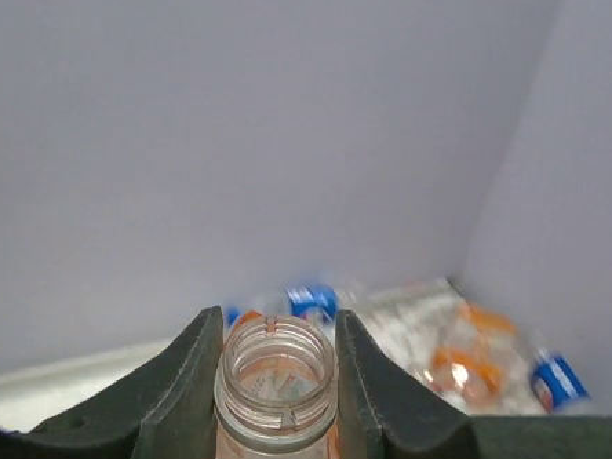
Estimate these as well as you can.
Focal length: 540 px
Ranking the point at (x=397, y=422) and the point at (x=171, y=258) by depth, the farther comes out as the point at (x=171, y=258).
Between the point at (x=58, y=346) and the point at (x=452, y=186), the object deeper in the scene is the point at (x=452, y=186).
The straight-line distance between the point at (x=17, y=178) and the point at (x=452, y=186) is 63.0 centimetres.
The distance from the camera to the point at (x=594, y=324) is 78.8 centimetres.
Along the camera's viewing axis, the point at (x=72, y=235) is 63.2 centimetres out.
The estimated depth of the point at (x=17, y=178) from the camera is 56.8 centimetres.
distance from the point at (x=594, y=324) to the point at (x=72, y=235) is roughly 73.1 centimetres
